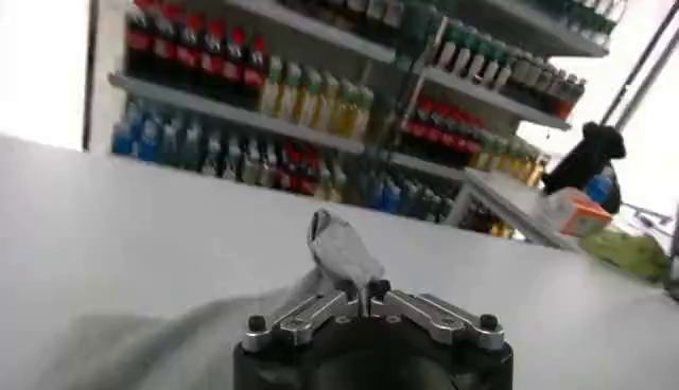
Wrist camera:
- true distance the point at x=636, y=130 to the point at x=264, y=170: 2.87 meters.
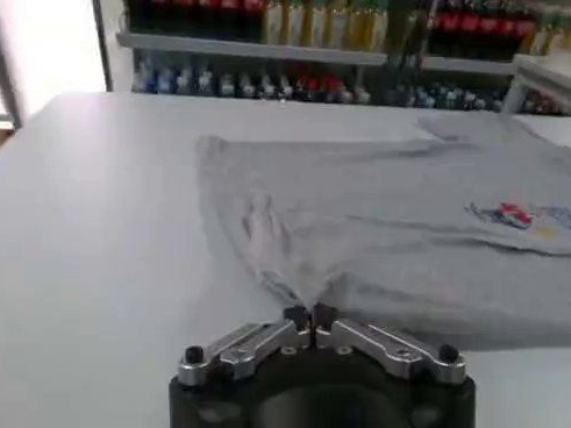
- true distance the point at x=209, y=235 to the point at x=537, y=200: 0.36 meters.
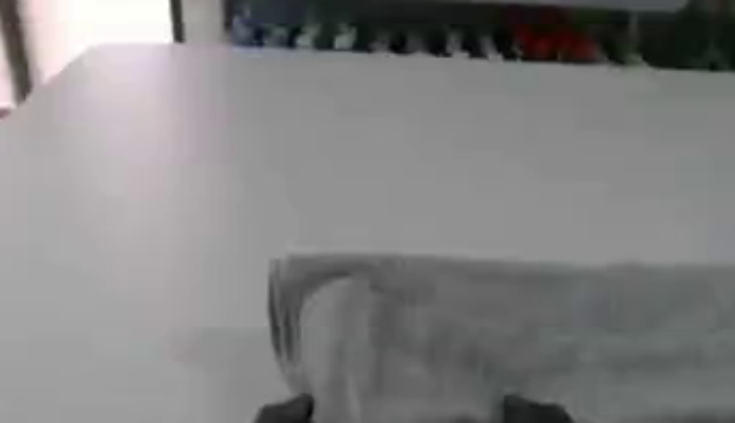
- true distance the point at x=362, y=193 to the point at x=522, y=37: 1.12 meters.
